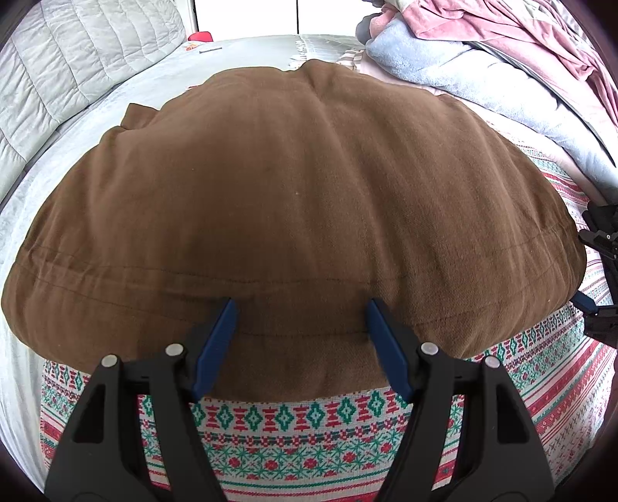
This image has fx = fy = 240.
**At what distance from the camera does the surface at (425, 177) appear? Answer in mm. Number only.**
134

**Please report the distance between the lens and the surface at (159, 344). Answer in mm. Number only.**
103

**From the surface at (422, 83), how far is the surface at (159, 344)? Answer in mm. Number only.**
481

